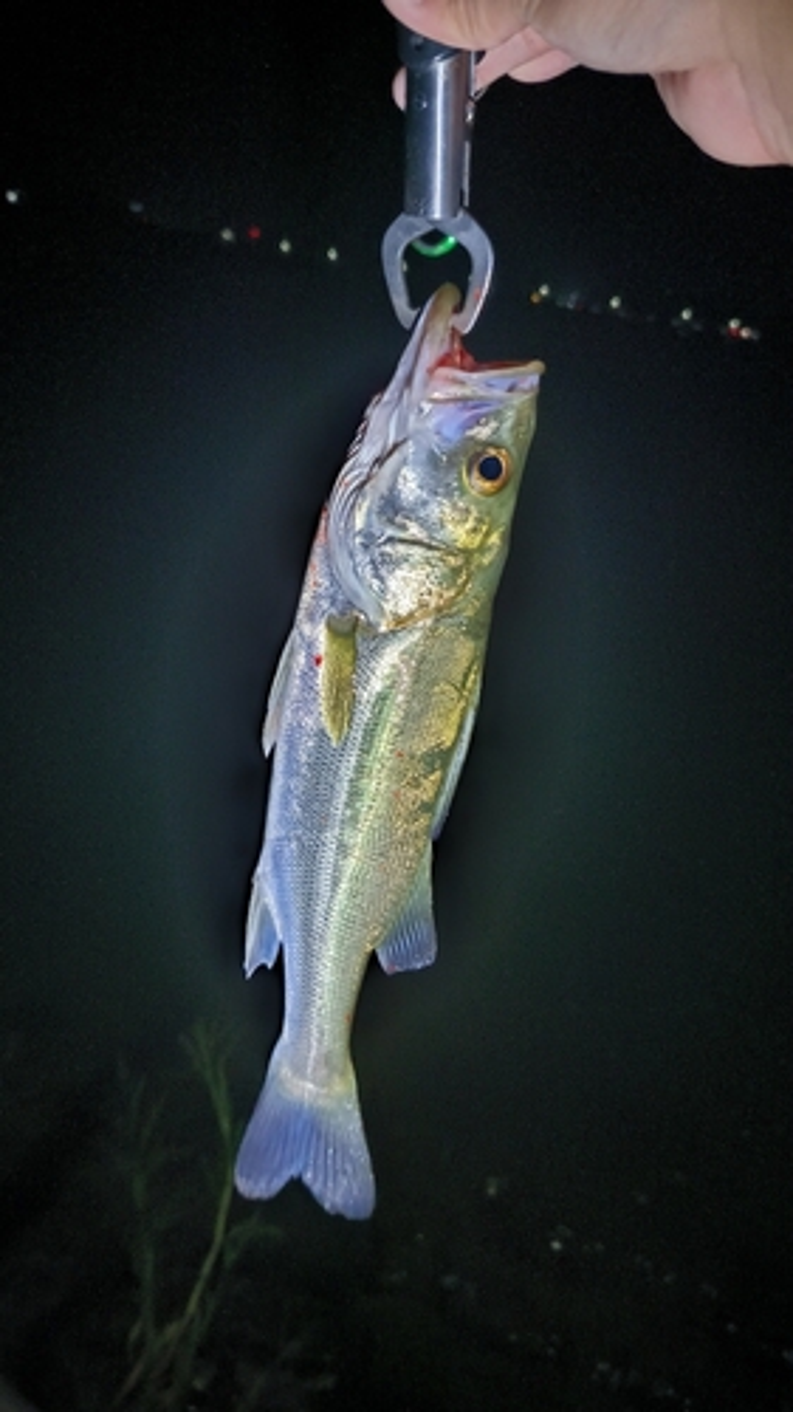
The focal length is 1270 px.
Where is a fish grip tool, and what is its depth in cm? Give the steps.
Location: (436, 170)
Edge pixels: (433, 40), (461, 331)
Size in pixels = √((461 − 433)² + (331 − 40)²) = 292 px
Physical size ≈ 9.8 cm
Distance from the camera = focal length × physical size / size in pixels = 1270 × 9.8 / 292 = 42.6 cm
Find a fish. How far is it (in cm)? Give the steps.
Location: (379, 735)
Edge pixels: (269, 1193), (455, 295)
Size in pixels = √((455 − 269)² + (1193 − 295)²) = 917 px
Physical size ≈ 36.4 cm
Distance from the camera = focal length × physical size / size in pixels = 1270 × 36.4 / 917 = 50.4 cm
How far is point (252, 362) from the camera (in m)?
0.717
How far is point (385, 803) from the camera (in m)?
0.514
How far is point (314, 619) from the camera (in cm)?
48.8
